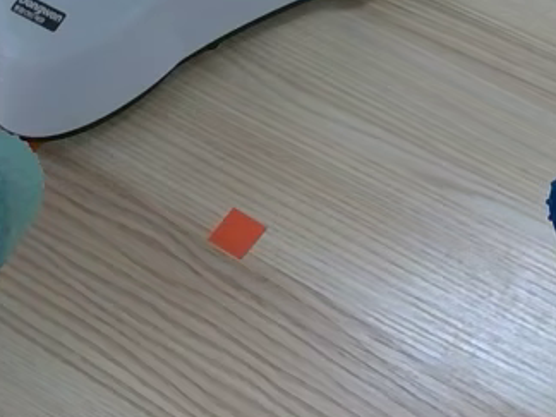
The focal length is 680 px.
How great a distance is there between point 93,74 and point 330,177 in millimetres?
118

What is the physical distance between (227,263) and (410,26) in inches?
6.83

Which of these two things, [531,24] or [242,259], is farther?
[531,24]

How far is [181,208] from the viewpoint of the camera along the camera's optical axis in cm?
31.6

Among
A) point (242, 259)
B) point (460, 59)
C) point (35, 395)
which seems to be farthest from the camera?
point (460, 59)

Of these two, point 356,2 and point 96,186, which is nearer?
point 96,186

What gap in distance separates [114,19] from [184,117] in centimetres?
6.5

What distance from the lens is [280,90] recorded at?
34.8 cm

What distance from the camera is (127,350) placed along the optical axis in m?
0.286

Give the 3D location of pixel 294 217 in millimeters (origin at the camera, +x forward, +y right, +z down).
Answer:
(315, 8, 4)

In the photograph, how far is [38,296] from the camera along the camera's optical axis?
297 mm

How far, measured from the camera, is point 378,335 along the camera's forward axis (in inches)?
11.38

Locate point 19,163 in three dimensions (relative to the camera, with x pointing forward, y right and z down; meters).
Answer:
(0.113, -0.042, -0.007)

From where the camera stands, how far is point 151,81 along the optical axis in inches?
12.82

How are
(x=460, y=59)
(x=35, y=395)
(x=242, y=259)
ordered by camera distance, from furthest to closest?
(x=460, y=59) > (x=242, y=259) > (x=35, y=395)

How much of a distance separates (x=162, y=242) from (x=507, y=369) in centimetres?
16.0

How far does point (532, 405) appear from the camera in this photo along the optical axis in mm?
275

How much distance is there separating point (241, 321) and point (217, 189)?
0.214ft

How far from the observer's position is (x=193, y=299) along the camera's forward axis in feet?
0.972

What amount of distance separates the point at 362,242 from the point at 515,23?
170 millimetres

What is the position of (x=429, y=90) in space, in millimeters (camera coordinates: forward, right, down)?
(350, 81, -63)

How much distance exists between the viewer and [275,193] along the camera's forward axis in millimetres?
321

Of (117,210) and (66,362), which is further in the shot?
(117,210)
